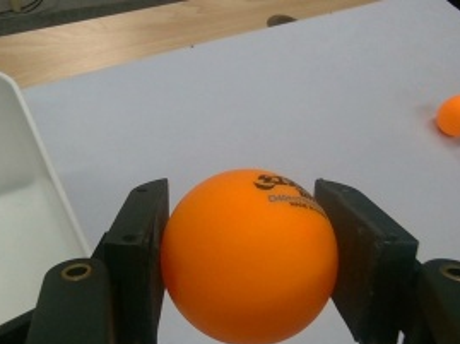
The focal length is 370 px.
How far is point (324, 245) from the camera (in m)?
0.083
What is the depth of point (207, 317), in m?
0.082
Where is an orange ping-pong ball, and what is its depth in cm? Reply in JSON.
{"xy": [250, 243], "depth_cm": 7.8}
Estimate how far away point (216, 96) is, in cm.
35.8
